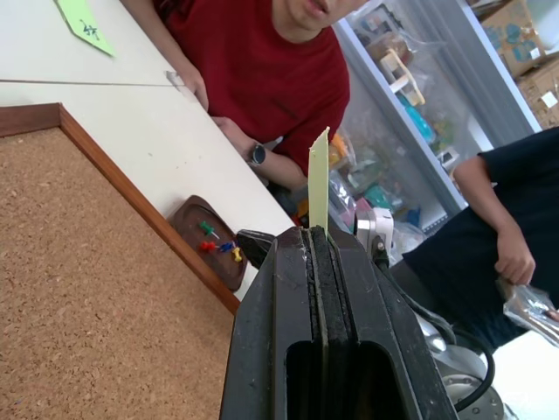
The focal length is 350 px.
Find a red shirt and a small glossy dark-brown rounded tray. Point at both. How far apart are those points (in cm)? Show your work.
Red shirt: at (280, 70), depth ~ 74.2 cm
Small glossy dark-brown rounded tray: at (210, 255), depth ~ 31.4 cm
Offset across the image ~ 35.0 cm
Depth offset = 74.2 - 31.4 = 42.8 cm
Distance = sqrt(offset across the image**2 + depth offset**2) = sqrt(35.0**2 + 42.8**2) = 55.3 cm
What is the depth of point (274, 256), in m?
0.075
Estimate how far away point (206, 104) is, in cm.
67.9
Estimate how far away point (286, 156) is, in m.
0.895
